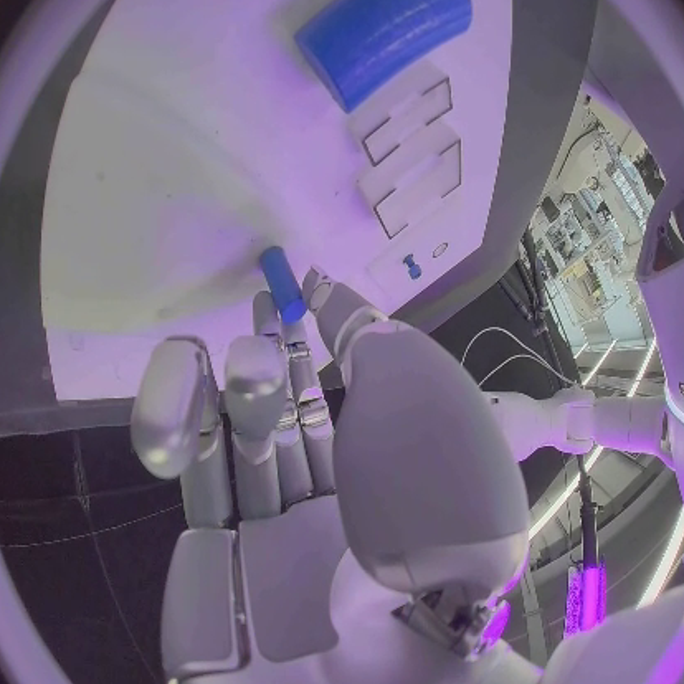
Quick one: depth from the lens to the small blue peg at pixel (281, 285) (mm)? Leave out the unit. 126
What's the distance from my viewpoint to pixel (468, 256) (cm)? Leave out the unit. 32.0
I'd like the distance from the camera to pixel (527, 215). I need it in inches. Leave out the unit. 11.6
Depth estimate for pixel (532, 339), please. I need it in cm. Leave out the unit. 58.7
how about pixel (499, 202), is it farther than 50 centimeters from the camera No.
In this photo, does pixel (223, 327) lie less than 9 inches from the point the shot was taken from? Yes.
